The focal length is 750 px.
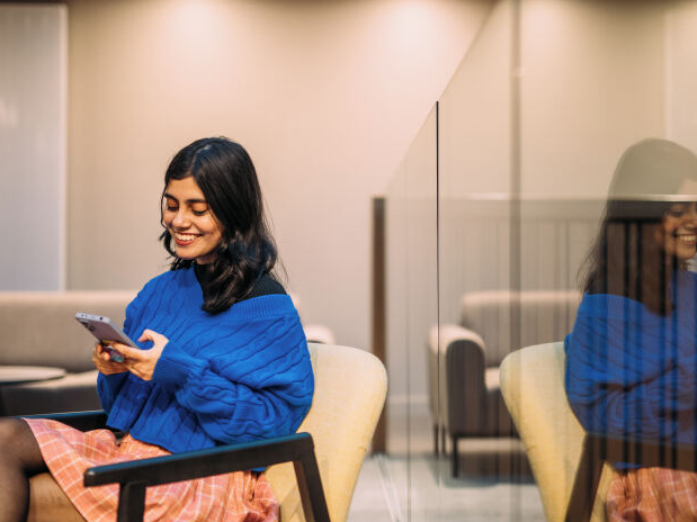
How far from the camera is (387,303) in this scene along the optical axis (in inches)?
144

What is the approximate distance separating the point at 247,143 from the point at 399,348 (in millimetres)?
2704

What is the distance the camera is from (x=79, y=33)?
17.3ft

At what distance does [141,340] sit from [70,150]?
4.06 m

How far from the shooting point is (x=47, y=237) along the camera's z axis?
512cm

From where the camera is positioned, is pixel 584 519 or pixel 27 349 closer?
pixel 584 519

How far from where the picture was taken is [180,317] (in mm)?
1703

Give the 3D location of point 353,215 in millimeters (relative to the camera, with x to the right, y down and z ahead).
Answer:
(33, -317, 5233)

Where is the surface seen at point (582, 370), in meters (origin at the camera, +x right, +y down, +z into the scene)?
(0.29, 0.14, 0.92)

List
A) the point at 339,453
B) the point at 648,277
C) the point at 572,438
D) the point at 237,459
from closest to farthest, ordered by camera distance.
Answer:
the point at 648,277, the point at 572,438, the point at 237,459, the point at 339,453

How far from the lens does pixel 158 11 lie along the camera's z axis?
5.27m

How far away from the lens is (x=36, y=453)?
1.40 m

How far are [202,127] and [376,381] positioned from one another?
4.00 meters

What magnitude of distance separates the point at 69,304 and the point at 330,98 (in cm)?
232

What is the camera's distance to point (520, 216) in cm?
99

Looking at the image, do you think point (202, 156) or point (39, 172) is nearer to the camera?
point (202, 156)

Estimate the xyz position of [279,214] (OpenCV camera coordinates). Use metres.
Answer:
(-0.47, -0.32, 5.24)

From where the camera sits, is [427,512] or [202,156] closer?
[202,156]

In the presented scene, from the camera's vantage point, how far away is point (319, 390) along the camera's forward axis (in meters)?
1.65

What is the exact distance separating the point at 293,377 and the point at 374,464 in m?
2.40

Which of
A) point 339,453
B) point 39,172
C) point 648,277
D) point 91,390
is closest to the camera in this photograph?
point 648,277

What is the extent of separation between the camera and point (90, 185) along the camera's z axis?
17.2ft

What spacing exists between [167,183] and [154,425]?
534mm
